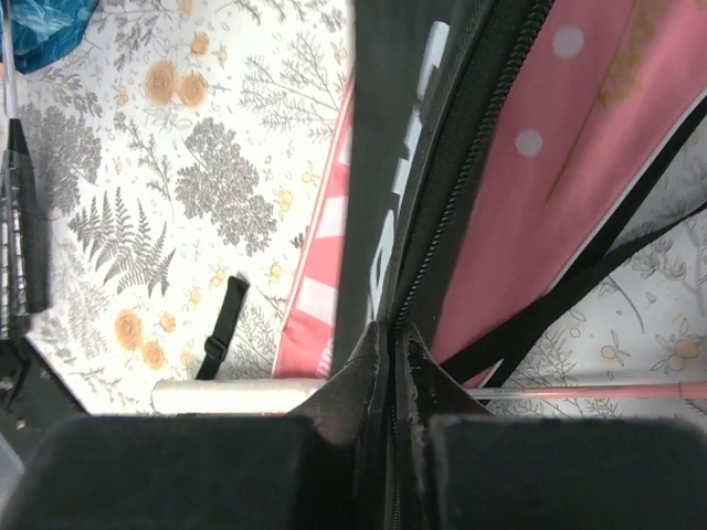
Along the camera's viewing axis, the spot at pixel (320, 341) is 36.3 centimeters out.
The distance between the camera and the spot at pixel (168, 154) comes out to 45.3 centimeters.
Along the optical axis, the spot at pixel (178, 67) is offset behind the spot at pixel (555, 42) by 16.5 centimeters.
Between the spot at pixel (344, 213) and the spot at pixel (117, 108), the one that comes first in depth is the spot at pixel (344, 213).
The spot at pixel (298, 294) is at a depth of 37.3 centimeters.
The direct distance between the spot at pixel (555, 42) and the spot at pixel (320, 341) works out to 25.6 centimeters.
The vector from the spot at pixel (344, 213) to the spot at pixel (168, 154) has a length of 20.3 centimeters.
